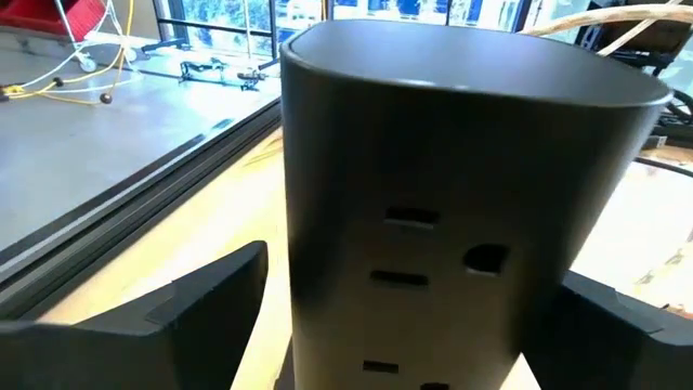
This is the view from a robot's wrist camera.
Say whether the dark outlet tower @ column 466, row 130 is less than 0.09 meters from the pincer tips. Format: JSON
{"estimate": true}

